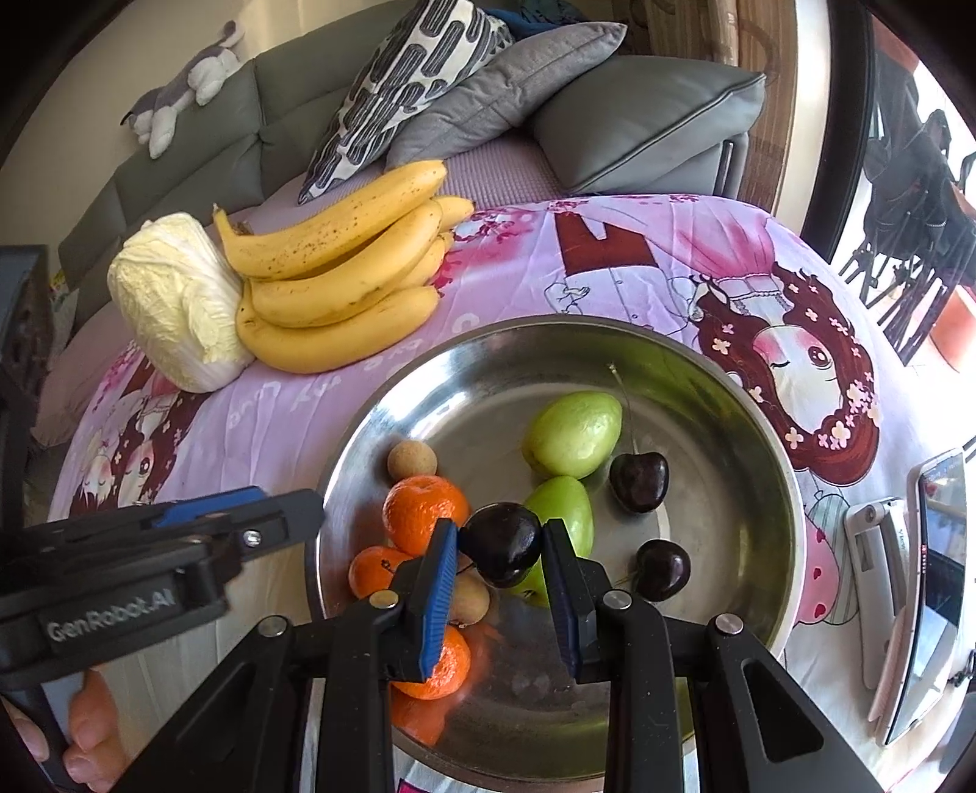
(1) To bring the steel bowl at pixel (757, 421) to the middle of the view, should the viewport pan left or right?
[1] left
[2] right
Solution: 2
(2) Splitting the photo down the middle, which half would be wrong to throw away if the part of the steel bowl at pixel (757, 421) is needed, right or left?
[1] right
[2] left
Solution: 1
